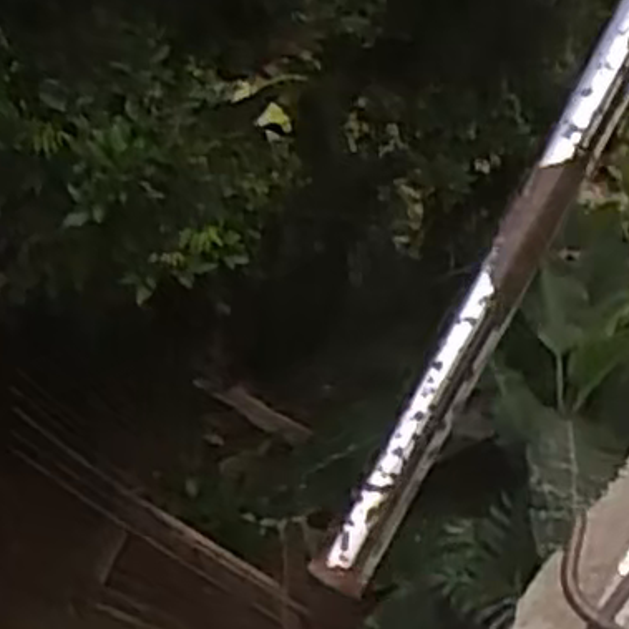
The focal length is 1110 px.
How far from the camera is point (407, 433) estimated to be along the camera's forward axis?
0.485 m

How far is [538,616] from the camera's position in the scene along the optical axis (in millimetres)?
661

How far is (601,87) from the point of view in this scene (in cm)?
50.1

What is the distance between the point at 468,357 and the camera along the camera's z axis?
0.487m

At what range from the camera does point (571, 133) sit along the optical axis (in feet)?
1.631

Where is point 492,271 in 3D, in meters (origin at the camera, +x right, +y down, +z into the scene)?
(0.078, -0.019, 0.493)

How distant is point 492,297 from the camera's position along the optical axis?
0.487m

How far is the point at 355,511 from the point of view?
1.579ft

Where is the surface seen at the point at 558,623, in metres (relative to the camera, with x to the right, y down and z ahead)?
(0.141, 0.179, 0.653)

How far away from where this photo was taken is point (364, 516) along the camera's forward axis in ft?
1.574

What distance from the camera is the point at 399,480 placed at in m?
0.482
